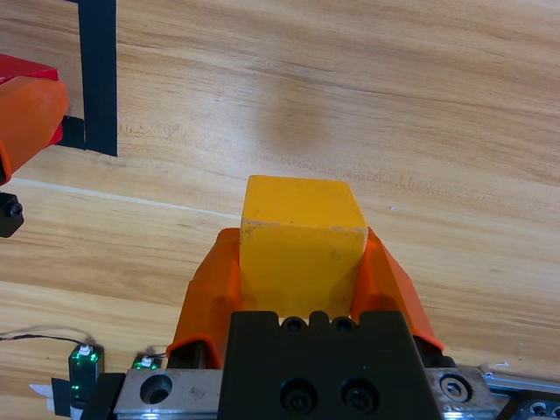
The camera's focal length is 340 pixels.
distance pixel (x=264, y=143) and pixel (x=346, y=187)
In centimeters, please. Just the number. 9.5
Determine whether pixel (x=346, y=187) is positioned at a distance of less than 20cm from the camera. yes
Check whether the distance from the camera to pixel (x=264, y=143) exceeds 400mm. no
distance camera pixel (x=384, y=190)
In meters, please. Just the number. 0.232
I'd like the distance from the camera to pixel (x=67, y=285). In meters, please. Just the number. 0.269
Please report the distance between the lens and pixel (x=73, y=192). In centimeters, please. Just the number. 23.2
